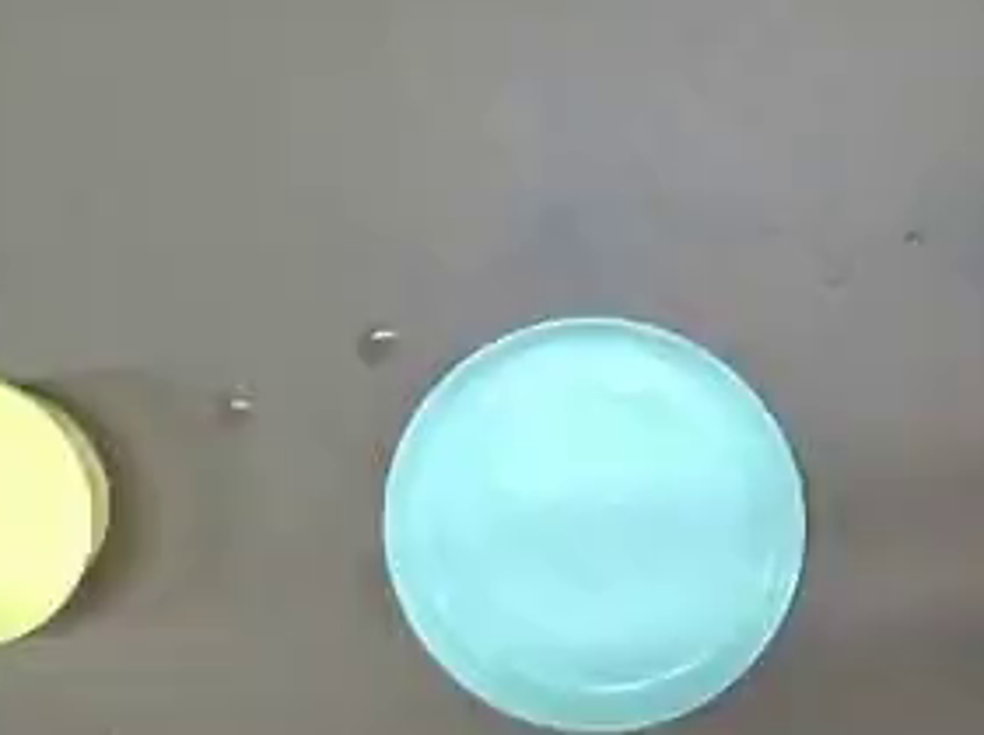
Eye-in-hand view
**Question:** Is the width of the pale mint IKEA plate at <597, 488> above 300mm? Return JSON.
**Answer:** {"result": false}

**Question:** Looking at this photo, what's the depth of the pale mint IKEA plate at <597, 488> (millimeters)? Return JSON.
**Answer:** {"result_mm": 605}

